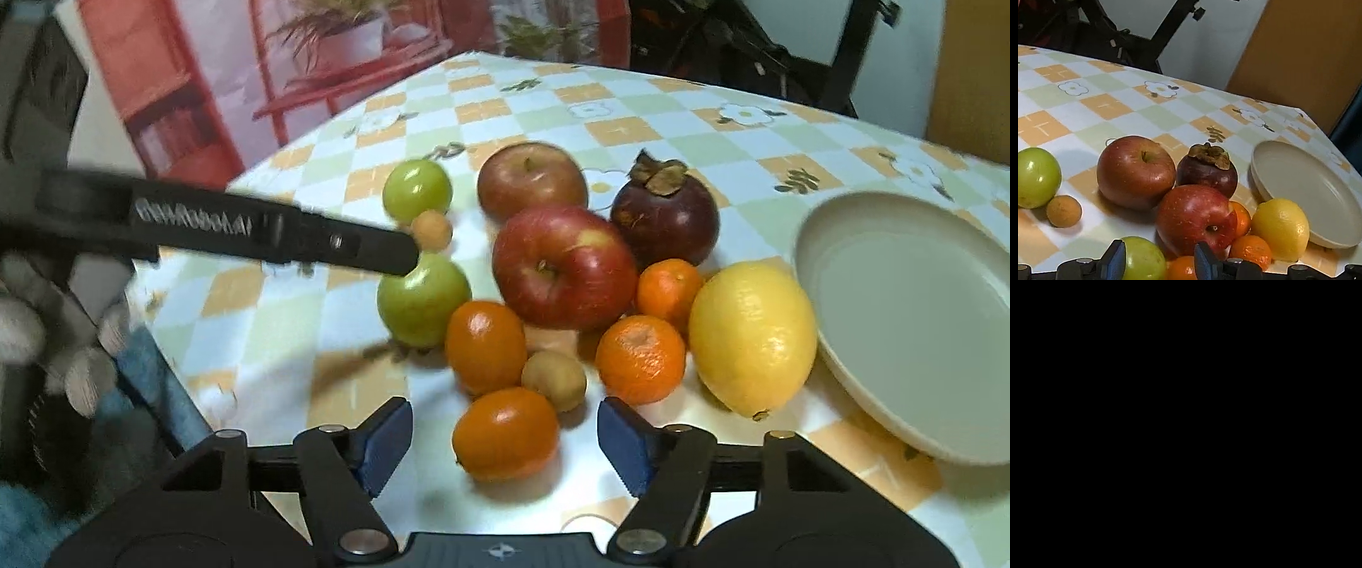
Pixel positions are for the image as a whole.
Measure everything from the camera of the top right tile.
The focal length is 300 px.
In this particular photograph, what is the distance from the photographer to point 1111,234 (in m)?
0.226

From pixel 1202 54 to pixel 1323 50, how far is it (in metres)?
0.738

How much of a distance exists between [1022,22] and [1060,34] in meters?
0.193

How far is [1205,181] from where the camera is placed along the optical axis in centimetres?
26.7

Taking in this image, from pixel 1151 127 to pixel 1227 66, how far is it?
104.8 centimetres

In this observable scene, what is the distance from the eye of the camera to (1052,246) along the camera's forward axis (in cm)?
19.3

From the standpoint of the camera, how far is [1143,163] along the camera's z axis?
0.762ft

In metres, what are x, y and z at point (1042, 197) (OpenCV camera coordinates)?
(-0.108, 0.040, 0.198)

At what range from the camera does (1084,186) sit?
0.839ft

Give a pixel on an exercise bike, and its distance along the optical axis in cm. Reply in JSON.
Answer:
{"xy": [1098, 8], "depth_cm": 102.3}

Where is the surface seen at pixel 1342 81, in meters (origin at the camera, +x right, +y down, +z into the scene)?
(0.402, -0.160, 0.704)

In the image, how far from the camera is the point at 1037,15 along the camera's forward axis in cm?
103.4

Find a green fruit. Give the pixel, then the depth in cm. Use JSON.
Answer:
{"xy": [1141, 275], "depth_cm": 16.7}

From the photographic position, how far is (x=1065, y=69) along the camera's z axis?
1.414 ft

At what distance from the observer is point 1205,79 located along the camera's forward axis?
140.0 centimetres

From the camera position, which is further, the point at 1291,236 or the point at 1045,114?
the point at 1045,114

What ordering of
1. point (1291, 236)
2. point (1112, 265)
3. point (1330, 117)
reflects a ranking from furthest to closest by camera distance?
point (1330, 117)
point (1291, 236)
point (1112, 265)

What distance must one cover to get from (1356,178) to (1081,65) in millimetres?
569

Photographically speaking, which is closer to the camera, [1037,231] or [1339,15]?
[1037,231]
